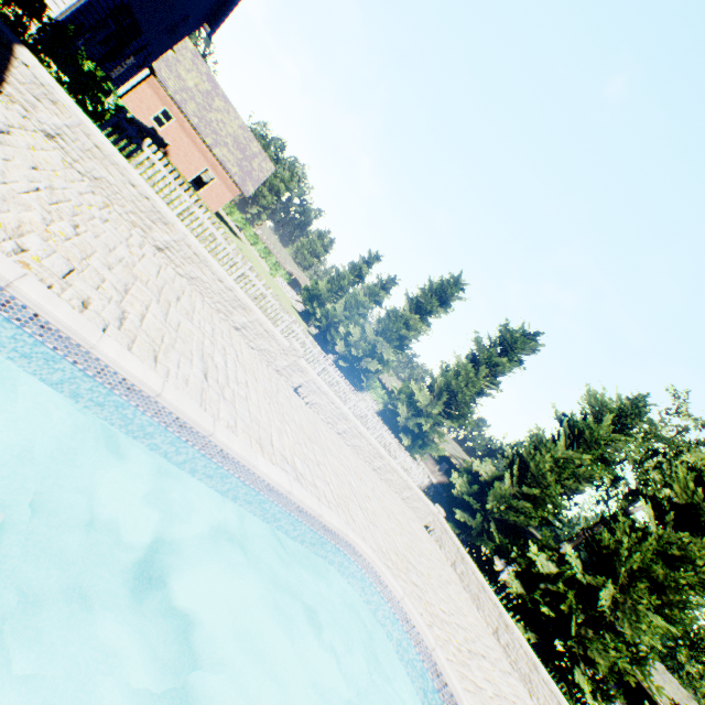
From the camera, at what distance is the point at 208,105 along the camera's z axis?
103ft

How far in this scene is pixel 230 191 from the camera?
107 feet

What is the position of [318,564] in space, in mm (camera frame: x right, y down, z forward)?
(-619, 3908, 6496)

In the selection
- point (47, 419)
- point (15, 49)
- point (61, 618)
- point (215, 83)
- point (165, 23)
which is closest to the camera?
point (47, 419)

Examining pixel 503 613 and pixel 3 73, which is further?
pixel 503 613

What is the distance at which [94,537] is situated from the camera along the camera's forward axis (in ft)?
15.3

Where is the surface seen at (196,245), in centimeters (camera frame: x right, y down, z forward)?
(-354, -244, 802)

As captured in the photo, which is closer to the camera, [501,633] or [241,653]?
[241,653]

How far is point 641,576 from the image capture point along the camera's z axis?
12133mm

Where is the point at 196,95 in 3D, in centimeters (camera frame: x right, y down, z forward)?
(-1344, -2218, 3039)

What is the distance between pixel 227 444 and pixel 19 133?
603 centimetres

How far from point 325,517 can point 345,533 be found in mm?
682

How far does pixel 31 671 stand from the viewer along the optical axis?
3.59 metres

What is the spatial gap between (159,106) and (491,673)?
38959 millimetres

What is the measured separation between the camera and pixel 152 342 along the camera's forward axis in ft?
15.8

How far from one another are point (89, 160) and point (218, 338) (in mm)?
4118

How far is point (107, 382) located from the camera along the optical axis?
388 centimetres

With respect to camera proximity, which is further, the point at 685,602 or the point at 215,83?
the point at 215,83

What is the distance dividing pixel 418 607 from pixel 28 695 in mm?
6054

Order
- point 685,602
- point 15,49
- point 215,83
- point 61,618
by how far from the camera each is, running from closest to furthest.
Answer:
1. point 61,618
2. point 15,49
3. point 685,602
4. point 215,83

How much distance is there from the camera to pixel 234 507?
5246mm

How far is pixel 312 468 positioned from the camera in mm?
7168

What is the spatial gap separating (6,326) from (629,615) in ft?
57.0
